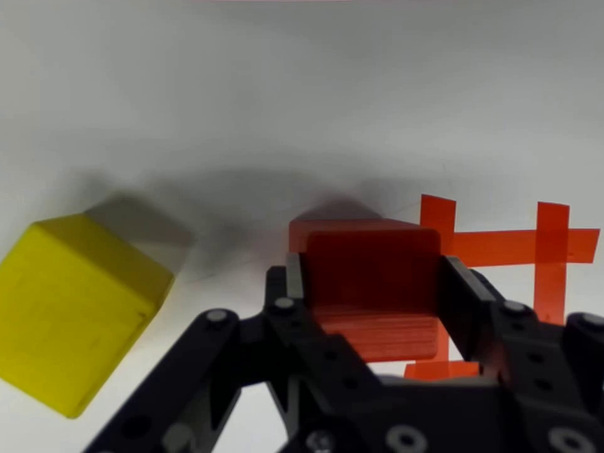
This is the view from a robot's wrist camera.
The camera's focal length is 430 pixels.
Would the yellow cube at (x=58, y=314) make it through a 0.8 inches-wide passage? no
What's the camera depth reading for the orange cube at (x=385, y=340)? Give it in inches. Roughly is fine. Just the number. 6
